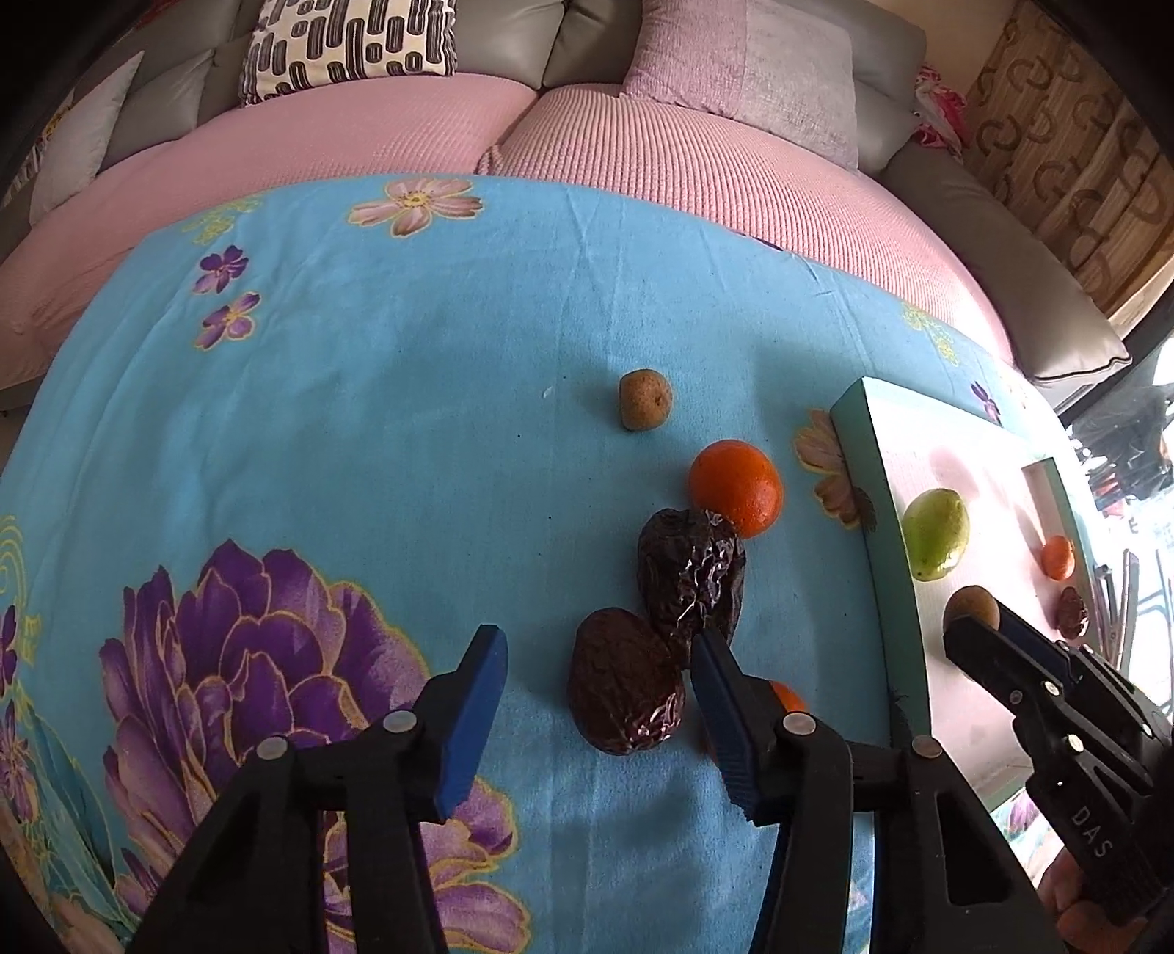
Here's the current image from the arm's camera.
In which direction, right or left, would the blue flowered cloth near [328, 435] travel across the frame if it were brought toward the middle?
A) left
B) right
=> B
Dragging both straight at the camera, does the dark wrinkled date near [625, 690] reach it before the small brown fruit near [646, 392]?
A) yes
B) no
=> A
